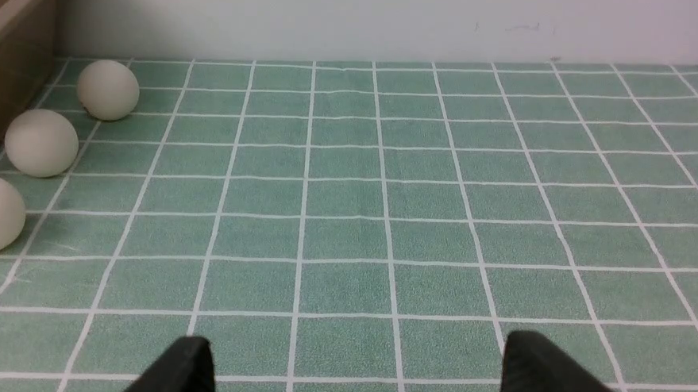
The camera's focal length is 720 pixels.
Say the depth of the point at (182,264). Answer in millimetres. Number only.

372

Please identify which of the point at (388,157) and the point at (355,55) is nearest the camera.

point at (388,157)

camera to the point at (686,178) distance pls
Answer in millimetres. Number only.

460

Which one is more distant from the lens: the point at (679,73) or the point at (553,147)?

point at (679,73)

